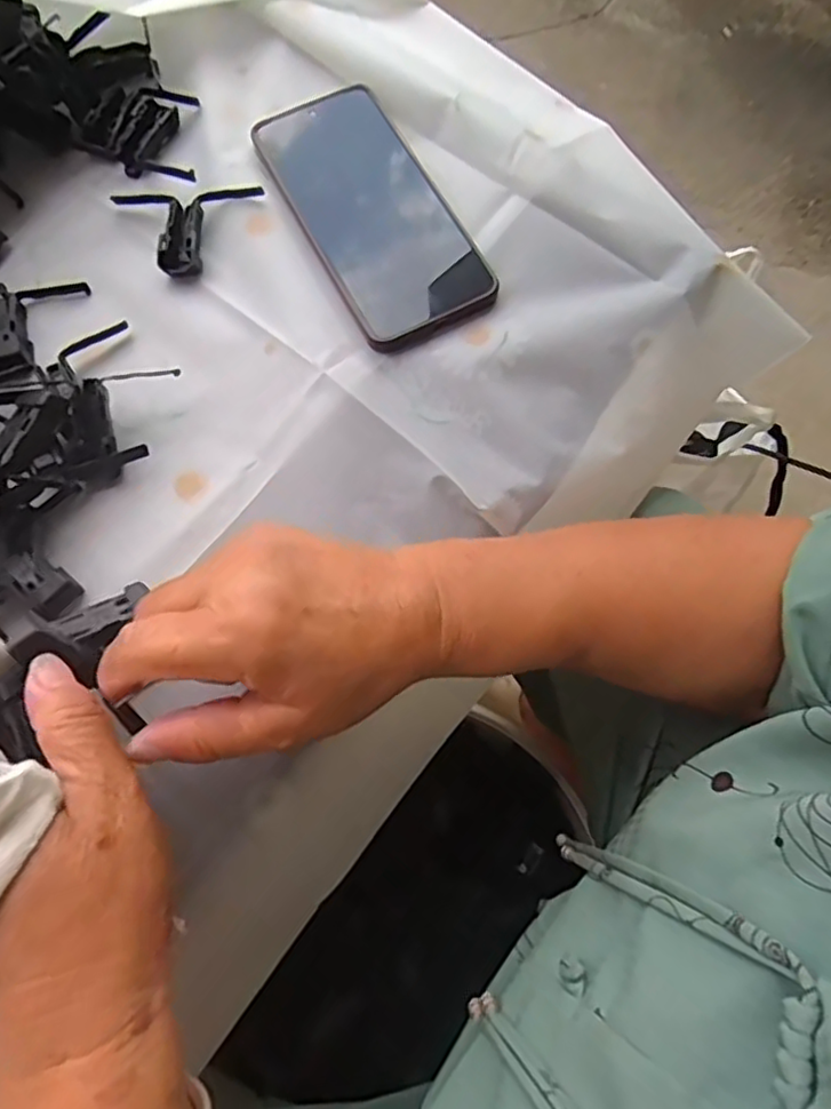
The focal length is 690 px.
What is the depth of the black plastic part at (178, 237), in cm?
38.1
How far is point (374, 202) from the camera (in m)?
0.38
